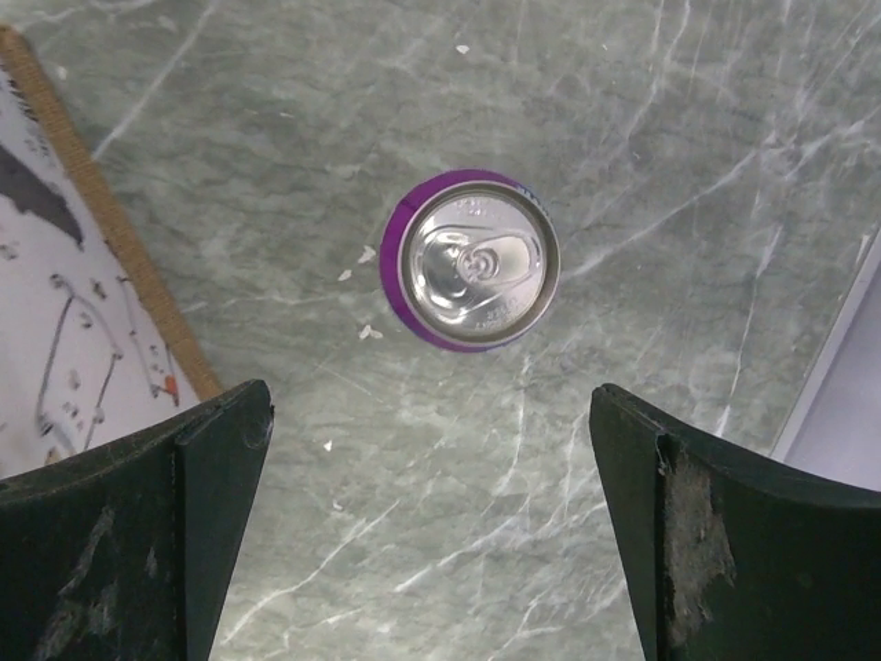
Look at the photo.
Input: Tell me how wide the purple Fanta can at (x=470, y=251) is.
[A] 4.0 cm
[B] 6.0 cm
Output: [B]
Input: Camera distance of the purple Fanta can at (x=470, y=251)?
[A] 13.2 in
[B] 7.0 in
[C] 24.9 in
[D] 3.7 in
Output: [B]
